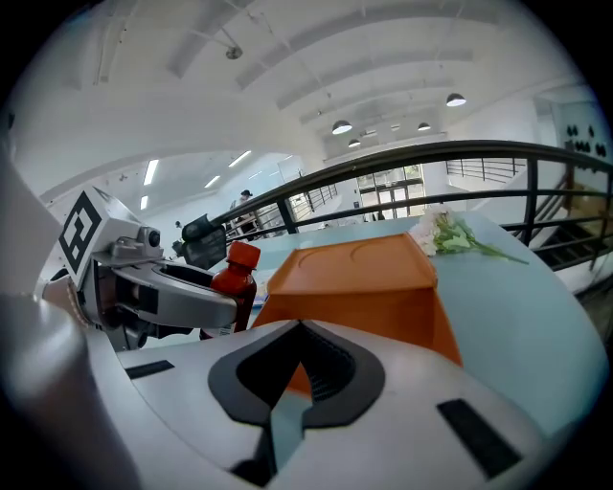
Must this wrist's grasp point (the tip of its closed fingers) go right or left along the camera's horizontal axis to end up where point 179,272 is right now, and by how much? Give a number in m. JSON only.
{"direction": "left", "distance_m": 0.133}

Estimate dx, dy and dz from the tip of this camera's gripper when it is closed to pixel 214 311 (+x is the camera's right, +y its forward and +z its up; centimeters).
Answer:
(-5.8, -1.7, 0.8)

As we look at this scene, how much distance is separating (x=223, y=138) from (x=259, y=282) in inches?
128.72

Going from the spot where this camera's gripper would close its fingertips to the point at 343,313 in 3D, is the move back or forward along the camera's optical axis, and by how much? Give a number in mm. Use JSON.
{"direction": "forward", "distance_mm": 98}

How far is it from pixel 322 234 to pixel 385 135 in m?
5.504

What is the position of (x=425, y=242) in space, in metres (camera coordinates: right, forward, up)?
(0.254, 0.250, 0.015)

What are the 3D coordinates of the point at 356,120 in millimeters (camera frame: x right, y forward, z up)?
(1618, 3410, 3995)

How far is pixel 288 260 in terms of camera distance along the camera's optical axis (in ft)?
0.975

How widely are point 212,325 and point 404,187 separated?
244.89 inches

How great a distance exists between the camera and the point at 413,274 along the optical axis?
161mm

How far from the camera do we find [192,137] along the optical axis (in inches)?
66.30

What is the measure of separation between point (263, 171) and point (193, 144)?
2.761m

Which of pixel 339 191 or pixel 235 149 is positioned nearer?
pixel 235 149

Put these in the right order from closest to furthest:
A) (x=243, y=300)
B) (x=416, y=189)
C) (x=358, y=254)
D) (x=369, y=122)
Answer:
1. (x=243, y=300)
2. (x=358, y=254)
3. (x=369, y=122)
4. (x=416, y=189)

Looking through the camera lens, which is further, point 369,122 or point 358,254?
point 369,122

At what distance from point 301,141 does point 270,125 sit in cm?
127.1

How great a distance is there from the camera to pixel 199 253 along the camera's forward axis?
105.4 centimetres

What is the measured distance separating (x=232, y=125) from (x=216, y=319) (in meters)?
3.581

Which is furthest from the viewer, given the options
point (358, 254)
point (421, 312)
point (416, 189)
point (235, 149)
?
point (416, 189)

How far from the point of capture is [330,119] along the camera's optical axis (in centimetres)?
343.3

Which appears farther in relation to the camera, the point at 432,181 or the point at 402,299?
the point at 432,181

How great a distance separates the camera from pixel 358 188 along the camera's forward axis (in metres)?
5.143

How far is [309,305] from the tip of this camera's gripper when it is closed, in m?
0.114

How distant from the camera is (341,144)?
4338 millimetres

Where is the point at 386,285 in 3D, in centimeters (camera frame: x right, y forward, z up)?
(10.4, 16.5, -4.6)

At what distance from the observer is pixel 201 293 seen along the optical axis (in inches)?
3.49

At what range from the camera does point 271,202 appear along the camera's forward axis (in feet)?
2.640
